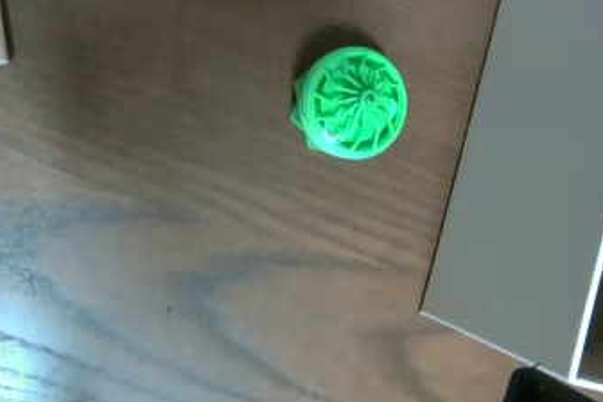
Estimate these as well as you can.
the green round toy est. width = 5.0 centimeters.
